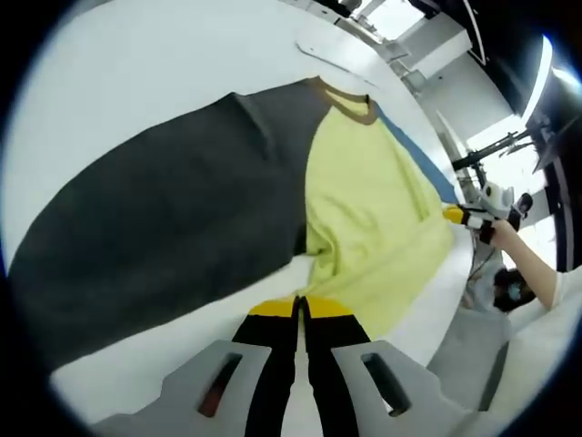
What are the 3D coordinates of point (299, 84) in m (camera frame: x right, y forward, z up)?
(0.001, 0.198, 0.159)

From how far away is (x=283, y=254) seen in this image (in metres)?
0.124

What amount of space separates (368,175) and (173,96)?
8.42 inches

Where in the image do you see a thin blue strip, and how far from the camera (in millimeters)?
(422,158), 358 millimeters

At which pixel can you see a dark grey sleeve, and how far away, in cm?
(155, 237), 8.6 cm

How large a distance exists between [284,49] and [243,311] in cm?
35.2

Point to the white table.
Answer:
(136, 82)

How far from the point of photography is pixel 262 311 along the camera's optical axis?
0.090 metres

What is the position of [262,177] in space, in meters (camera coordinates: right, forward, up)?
(-0.026, 0.134, 0.026)

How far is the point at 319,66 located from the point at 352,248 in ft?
1.002

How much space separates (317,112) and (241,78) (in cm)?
9.3

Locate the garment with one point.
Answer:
(373,218)

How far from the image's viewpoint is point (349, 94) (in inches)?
10.33

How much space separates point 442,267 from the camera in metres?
0.267

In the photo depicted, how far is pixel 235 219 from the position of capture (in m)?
0.115

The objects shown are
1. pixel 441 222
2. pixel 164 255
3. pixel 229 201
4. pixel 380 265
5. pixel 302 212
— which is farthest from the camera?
pixel 441 222

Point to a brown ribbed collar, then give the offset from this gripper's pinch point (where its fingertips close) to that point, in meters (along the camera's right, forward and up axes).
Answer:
(350, 102), offset (0.081, 0.128, 0.221)

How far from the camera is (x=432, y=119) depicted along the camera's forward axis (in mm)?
3384

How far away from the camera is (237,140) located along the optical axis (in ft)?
0.434

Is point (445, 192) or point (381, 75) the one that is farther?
point (381, 75)

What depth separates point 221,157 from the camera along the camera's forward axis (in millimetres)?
122

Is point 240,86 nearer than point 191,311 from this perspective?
No
